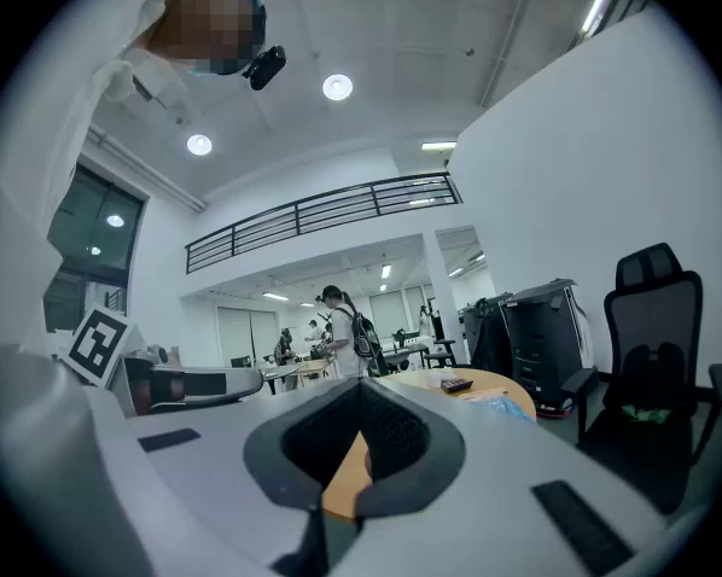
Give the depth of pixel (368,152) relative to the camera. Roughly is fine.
about 3.36 m
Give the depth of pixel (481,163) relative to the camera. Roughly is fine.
about 1.96 m
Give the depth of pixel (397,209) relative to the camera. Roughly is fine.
about 3.07 m
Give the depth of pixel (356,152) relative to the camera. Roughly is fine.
about 3.37 m
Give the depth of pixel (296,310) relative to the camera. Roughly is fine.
about 5.69 m
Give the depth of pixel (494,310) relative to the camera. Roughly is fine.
about 1.77 m
